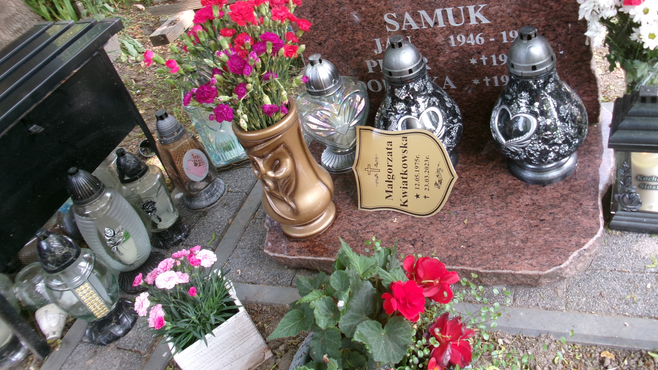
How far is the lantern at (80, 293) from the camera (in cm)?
127.1
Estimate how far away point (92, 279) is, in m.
1.202
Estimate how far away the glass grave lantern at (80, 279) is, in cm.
127.1
